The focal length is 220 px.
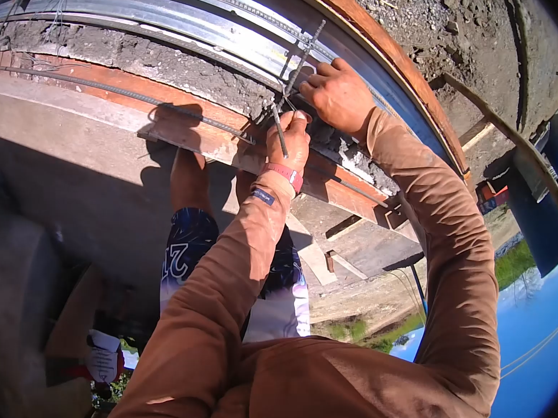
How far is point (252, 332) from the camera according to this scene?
1.410 ft

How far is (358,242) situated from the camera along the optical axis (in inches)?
72.08

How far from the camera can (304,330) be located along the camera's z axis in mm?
469

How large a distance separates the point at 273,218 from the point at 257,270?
0.077m

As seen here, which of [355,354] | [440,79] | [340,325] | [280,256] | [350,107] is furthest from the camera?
[340,325]

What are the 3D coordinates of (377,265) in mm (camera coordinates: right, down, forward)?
(1105, 634, 2264)

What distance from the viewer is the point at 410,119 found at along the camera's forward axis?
1.474 feet

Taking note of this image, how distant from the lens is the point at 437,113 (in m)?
0.366

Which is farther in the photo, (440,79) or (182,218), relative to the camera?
(440,79)

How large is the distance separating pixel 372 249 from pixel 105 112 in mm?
2138

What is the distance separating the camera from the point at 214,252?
29.2 centimetres

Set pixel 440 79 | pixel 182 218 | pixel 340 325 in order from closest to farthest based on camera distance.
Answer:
pixel 182 218 < pixel 440 79 < pixel 340 325

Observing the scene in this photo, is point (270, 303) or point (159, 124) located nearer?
point (159, 124)

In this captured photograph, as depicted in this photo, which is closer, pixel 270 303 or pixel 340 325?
pixel 270 303

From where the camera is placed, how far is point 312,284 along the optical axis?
244.0 cm

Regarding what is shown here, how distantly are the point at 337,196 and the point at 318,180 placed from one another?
0.080 meters

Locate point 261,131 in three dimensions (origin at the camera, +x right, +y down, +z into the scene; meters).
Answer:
(-0.035, -0.153, 0.421)

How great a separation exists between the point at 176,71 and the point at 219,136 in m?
0.174

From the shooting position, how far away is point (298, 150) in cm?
32.9

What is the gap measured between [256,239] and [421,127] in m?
0.504

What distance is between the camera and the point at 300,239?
162.4cm

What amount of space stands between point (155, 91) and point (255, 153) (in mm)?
259

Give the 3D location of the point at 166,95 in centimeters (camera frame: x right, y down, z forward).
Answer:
(-21.6, -22.2, 35.2)
